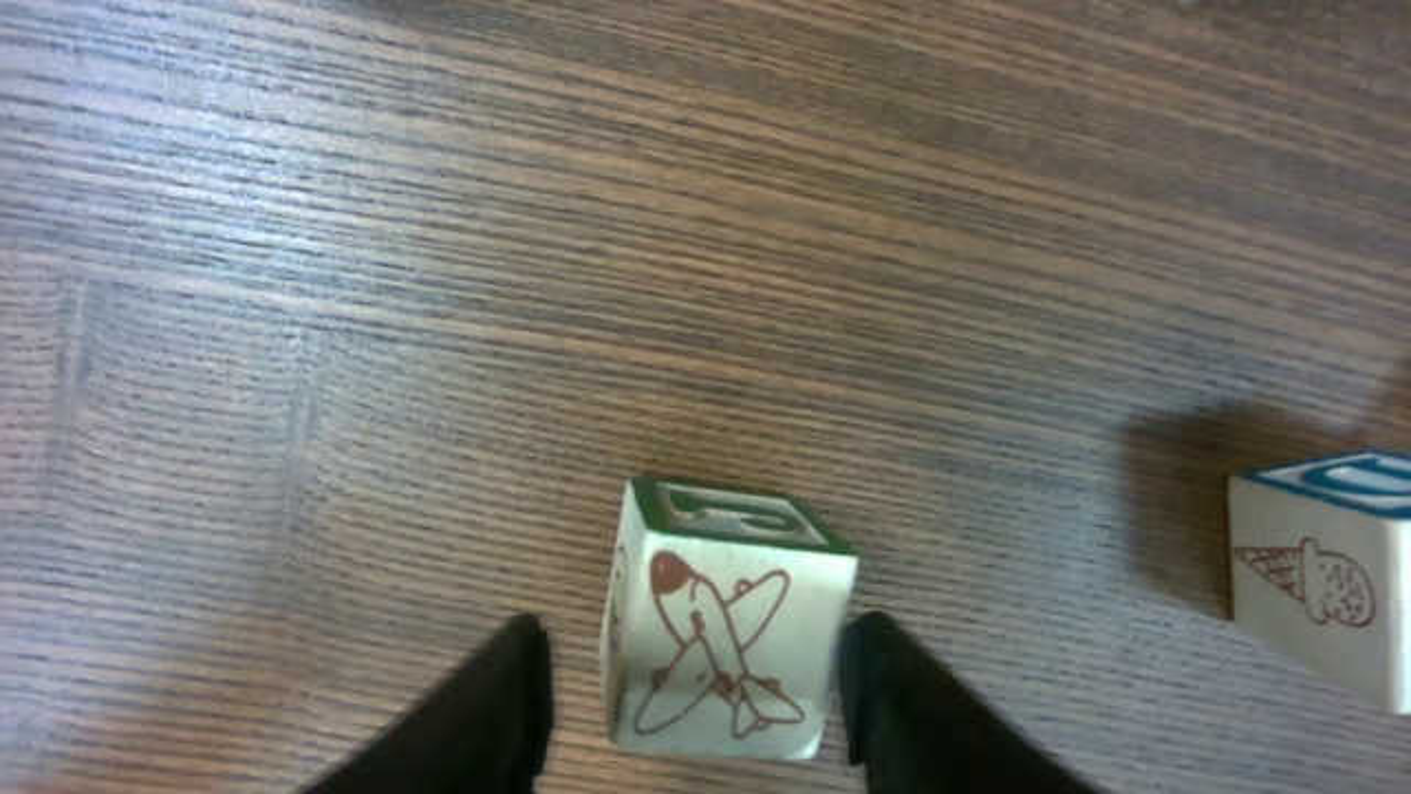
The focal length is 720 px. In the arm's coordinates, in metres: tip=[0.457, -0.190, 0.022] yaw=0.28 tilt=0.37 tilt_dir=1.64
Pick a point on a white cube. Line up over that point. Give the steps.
White cube: at (1319, 510)
Spot straight below the gripper: (699, 652)
Offset right in the image ≈ 0.098 m
Offset up in the image ≈ 0.015 m
Image right, in the arm's axes = (cos(yaw), sin(yaw)) = (cos(0.28), sin(0.28)) = (0.961, 0.276)
Image up, in the arm's axes = (-sin(yaw), cos(yaw)) = (-0.276, 0.961)
Move = offset right * image right + offset up * image up = 0.098 * (0.961, 0.276) + 0.015 * (-0.276, 0.961) = (0.090, 0.041) m
New position = tip + move = (0.457, -0.190) + (0.090, 0.041) = (0.547, -0.149) m
Length of the move = sqrt(0.090^2 + 0.041^2) = 0.099 m
Lined up before moving (within 0.02 m)? 0.099 >= 0.02, so no
